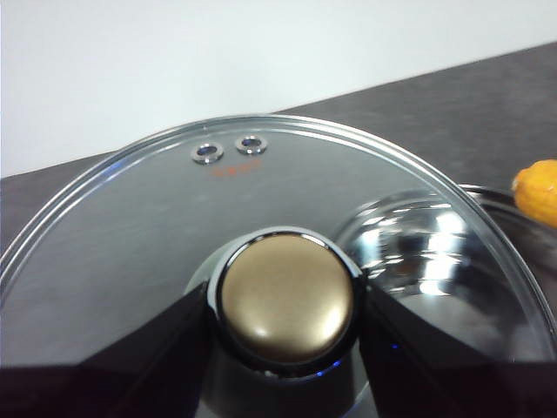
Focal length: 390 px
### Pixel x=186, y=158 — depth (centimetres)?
Approx. 19.4 centimetres

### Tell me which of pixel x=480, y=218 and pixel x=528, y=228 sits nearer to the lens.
Pixel x=480, y=218

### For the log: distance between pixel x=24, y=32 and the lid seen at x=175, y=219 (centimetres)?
Approx. 64.8 centimetres

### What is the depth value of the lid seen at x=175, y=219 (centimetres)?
Approx. 17.7 centimetres

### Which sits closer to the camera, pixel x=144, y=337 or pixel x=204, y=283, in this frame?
Pixel x=144, y=337

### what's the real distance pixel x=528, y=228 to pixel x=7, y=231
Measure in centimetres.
Approx. 78.6 centimetres

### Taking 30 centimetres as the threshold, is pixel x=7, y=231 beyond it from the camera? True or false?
True

